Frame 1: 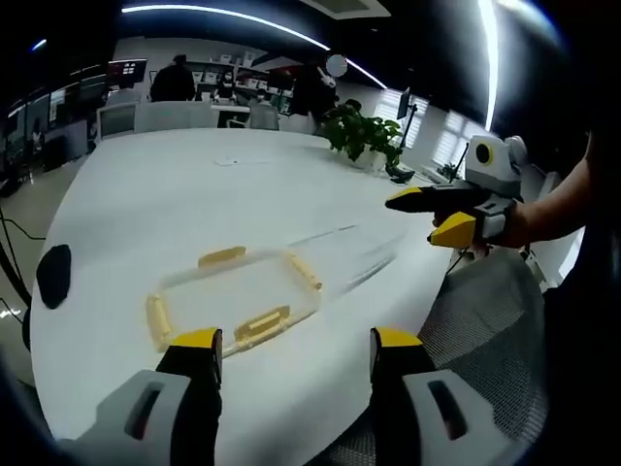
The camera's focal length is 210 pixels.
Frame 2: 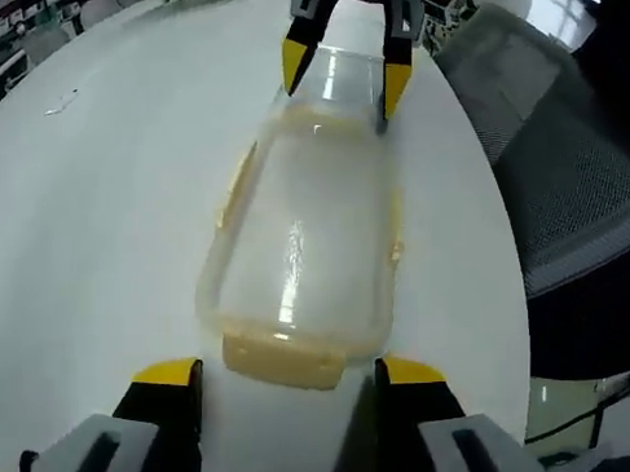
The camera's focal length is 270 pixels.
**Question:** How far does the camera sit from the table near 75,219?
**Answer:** 16.2 cm

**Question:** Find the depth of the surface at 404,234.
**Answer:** 18.1 cm

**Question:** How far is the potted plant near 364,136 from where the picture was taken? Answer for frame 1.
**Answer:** 78.0 cm

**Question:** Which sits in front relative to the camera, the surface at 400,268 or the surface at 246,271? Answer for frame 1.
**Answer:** The surface at 246,271

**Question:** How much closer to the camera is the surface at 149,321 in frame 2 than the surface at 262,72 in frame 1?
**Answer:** 411.8 cm

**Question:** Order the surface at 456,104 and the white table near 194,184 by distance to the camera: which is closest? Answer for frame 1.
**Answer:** The white table near 194,184

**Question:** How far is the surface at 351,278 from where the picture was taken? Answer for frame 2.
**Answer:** 16.1 cm

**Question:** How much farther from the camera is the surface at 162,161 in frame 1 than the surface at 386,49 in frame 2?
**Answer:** 28.3 cm

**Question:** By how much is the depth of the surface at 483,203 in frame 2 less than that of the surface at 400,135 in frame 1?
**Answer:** 59.7 cm

